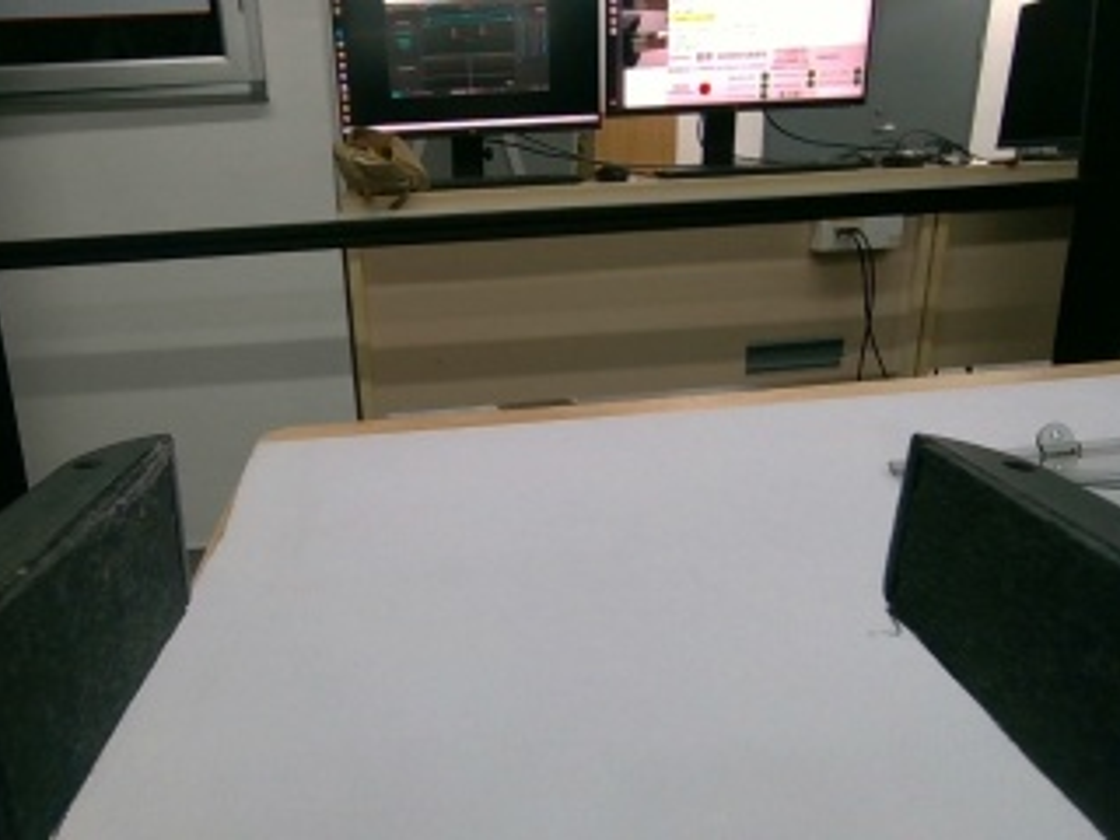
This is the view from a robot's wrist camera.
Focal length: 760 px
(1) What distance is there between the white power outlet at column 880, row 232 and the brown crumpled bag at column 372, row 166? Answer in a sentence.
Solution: distance from the white power outlet at column 880, row 232 to the brown crumpled bag at column 372, row 166 is roughly 96 centimetres
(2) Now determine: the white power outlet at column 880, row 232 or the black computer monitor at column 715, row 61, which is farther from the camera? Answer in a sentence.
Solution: Between the white power outlet at column 880, row 232 and the black computer monitor at column 715, row 61, the object deeper in the scene is the black computer monitor.
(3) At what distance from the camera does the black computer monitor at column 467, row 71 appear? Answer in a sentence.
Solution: From the look of it, the black computer monitor at column 467, row 71 is 154 centimetres from the camera.
